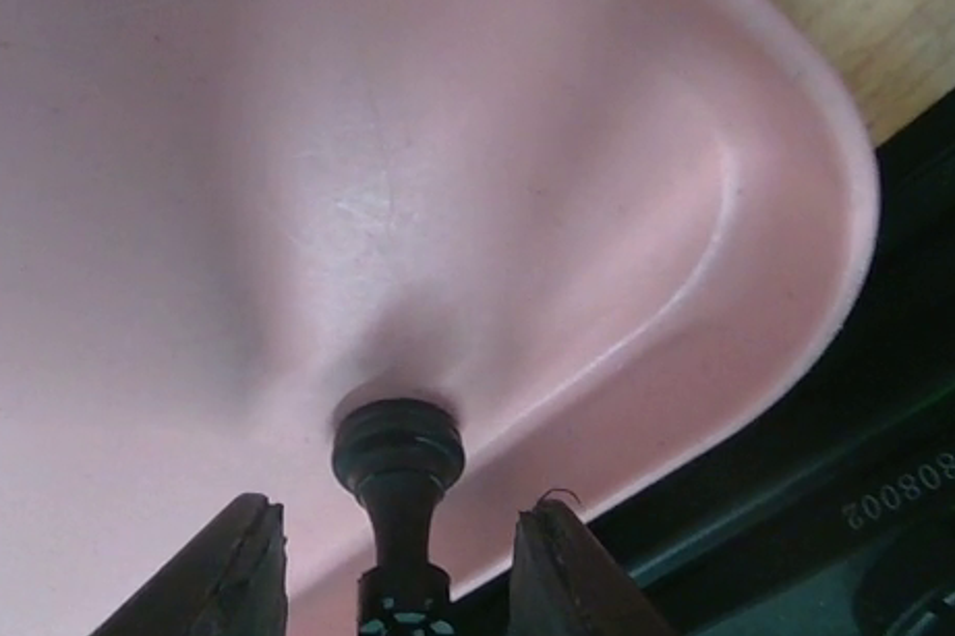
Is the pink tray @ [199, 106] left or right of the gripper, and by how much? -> left 2.0 centimeters
